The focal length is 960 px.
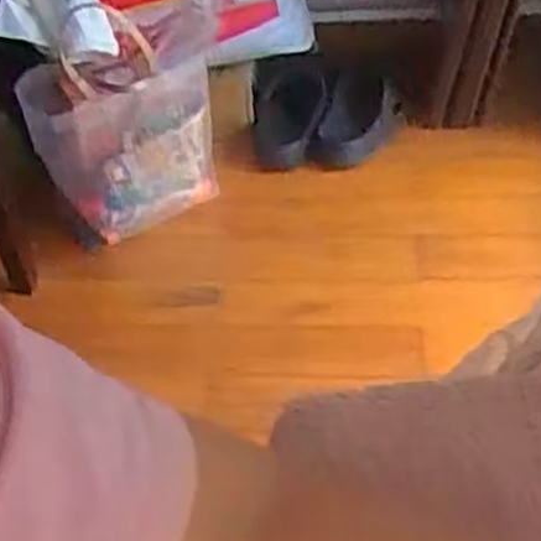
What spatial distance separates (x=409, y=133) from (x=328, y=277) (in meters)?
0.278

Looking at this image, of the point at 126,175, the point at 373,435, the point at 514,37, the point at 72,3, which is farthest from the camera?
the point at 514,37

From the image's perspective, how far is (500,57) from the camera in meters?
1.754

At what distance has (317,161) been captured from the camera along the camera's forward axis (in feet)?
5.156

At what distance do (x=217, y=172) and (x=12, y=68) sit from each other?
0.389 meters

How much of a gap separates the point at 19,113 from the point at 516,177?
2.523 ft

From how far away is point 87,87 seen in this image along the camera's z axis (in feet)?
4.340

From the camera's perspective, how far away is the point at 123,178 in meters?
1.442

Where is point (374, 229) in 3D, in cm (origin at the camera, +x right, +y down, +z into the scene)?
(16.2, -6.4, 151.0)

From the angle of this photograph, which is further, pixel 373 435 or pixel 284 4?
pixel 284 4

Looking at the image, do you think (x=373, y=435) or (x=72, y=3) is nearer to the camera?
(x=373, y=435)

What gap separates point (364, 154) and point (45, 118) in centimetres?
51.4

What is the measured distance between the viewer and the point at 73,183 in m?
1.457

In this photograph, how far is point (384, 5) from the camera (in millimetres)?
1597

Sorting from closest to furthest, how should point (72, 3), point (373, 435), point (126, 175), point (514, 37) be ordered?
point (373, 435) → point (72, 3) → point (126, 175) → point (514, 37)

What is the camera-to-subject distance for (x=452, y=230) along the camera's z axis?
151.4 centimetres

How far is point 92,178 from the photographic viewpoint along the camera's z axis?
1.439m

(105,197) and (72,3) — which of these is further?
(105,197)

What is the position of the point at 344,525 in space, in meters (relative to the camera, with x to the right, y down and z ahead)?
(0.023, 0.080, 0.306)

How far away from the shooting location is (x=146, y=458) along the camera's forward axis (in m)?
0.254

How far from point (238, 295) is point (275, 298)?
0.208ft

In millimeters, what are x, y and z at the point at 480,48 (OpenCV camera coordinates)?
(375, -396, 1732)

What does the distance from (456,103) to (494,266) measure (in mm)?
531
